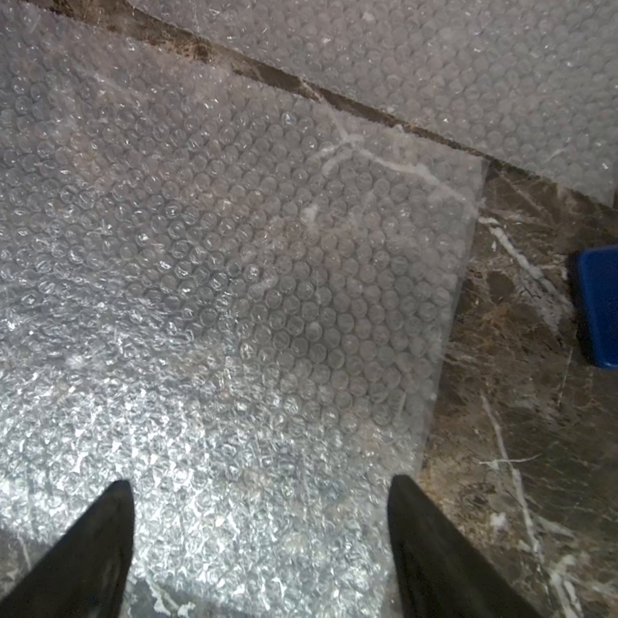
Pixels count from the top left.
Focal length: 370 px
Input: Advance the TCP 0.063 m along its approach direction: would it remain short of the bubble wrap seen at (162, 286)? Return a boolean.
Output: True
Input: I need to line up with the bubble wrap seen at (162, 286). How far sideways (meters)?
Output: Left by 0.055 m
